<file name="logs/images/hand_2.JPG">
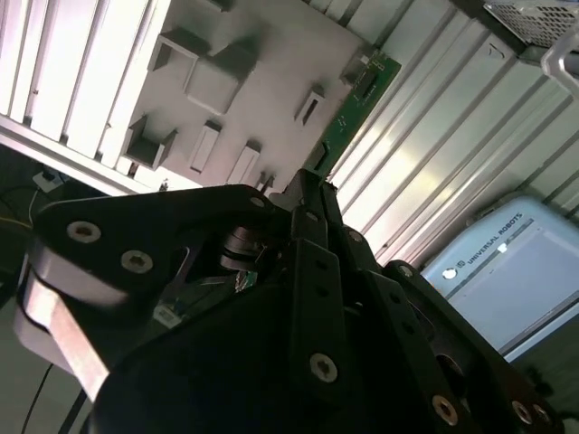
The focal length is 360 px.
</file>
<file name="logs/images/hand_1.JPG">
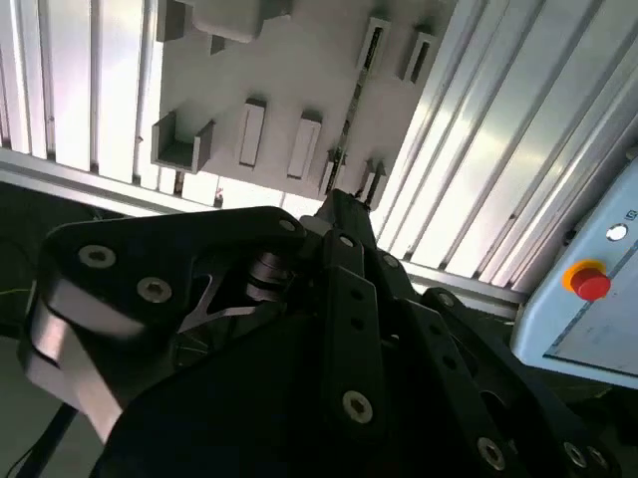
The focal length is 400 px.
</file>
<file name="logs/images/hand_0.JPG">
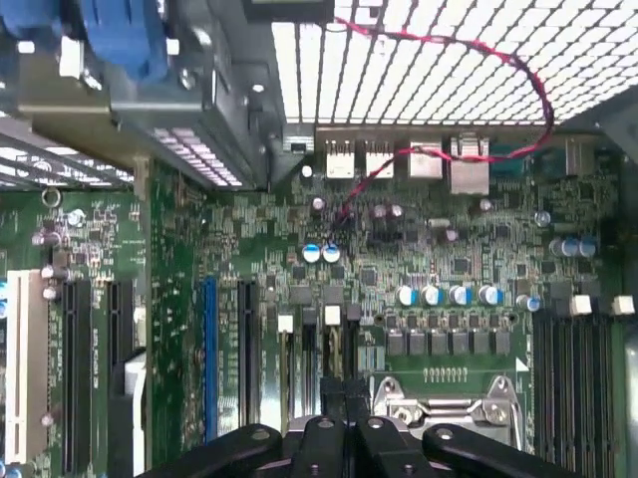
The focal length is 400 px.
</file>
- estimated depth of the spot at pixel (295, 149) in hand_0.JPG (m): 0.171
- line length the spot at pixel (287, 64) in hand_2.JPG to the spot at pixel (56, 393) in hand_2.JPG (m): 1.645
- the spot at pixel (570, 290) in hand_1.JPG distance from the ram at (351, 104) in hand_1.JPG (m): 0.271
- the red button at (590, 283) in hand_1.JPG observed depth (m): 0.349
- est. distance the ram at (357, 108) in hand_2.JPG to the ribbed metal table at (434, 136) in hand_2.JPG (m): 0.261
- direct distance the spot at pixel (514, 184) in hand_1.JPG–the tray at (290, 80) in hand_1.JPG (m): 0.225
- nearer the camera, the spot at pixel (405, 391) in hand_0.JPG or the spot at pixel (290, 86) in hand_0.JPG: spot at pixel (290, 86) in hand_0.JPG
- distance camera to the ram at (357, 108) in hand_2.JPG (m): 0.165
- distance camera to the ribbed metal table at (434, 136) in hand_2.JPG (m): 0.389
